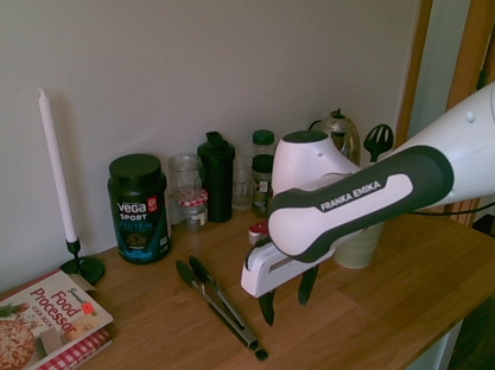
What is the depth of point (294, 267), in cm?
80.0
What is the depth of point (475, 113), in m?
0.463
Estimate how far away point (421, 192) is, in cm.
48.3
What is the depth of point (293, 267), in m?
0.798
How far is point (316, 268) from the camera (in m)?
0.857
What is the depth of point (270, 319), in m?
0.837
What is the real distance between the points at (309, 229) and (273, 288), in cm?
24.3
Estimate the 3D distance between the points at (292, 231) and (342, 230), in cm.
6.7
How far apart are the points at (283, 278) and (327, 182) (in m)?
0.218
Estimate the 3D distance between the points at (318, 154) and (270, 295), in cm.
26.6
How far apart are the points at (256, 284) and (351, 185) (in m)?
0.280
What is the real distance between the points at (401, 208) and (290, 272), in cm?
32.4
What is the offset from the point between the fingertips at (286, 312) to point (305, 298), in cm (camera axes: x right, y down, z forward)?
3.6, -2.5, 0.7
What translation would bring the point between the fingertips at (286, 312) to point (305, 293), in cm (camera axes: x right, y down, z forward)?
3.6, -3.4, 0.3
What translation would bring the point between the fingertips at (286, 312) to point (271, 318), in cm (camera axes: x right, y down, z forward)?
-3.3, 0.0, -4.4
